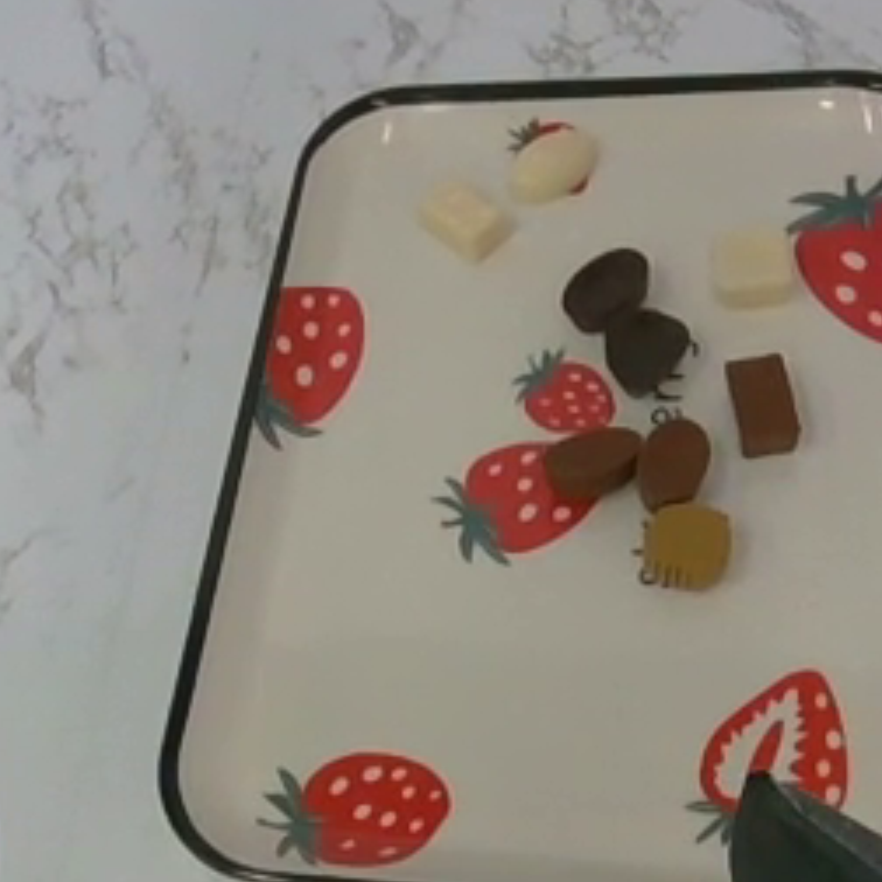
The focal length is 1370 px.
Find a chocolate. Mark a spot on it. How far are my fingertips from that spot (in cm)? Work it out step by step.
Where the fingertips would meet: at (354, 817), depth ≈ 14.9 cm
Chocolate: at (607, 288), depth ≈ 51.8 cm
Ahead = object depth - fingertip depth = 51.8 - 14.9 = 36.9 cm
Right of the fingertips ≈ 9.1 cm
Down from the fingertips ≈ -14.8 cm
Distance = √(ahead² + right² + down²) = √(36.9² + 9.1² + (-14.8)²) = 40.8 cm
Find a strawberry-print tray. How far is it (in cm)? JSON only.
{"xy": [442, 701], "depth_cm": 47.7}
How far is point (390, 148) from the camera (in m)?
0.592
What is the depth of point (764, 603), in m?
0.469
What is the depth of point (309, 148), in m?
0.588
